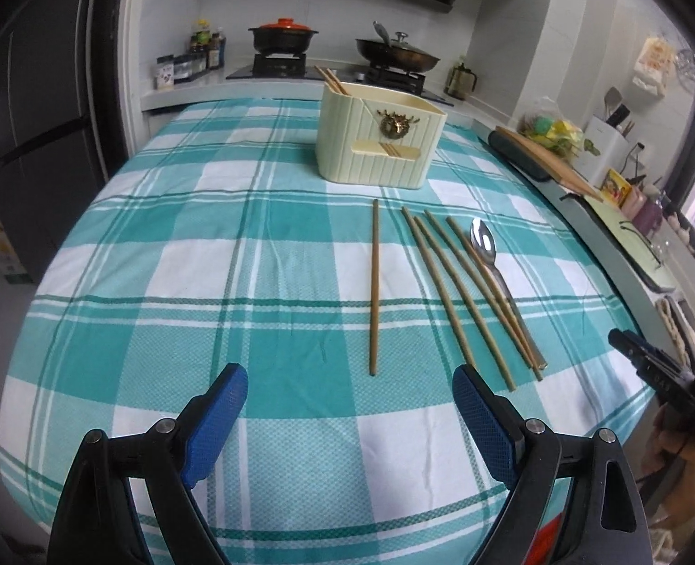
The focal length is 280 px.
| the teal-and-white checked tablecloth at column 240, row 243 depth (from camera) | 258 millimeters |
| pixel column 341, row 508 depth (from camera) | 126 millimeters |
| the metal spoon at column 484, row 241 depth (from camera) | 309 millimeters |
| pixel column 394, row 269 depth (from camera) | 268 millimeters |
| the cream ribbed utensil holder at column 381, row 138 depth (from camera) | 321 millimeters |
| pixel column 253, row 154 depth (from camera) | 390 millimeters |
